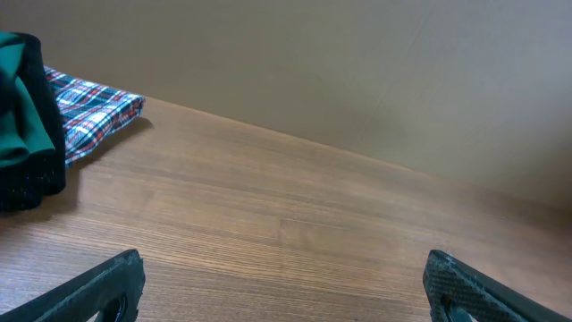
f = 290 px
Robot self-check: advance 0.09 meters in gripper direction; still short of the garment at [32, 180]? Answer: Yes.
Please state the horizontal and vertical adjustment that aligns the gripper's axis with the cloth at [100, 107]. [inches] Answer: 10.3 inches left; 1.5 inches down.
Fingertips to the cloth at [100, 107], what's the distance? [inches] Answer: 16.4 inches.
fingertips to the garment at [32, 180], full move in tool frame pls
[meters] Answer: 0.230 meters left; 0.058 meters down; 0.155 meters forward.
